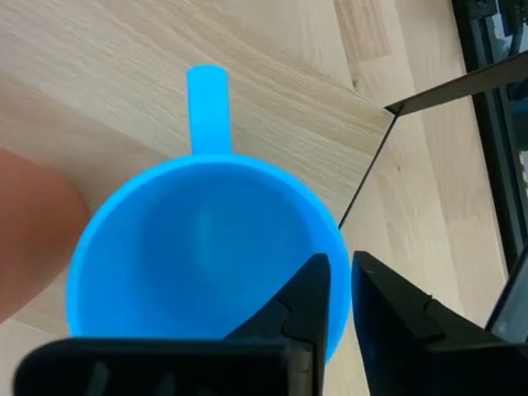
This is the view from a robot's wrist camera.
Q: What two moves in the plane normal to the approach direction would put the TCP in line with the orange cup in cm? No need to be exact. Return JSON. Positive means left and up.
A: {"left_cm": 11, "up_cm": 1}
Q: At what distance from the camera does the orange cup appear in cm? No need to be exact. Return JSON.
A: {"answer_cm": 12}
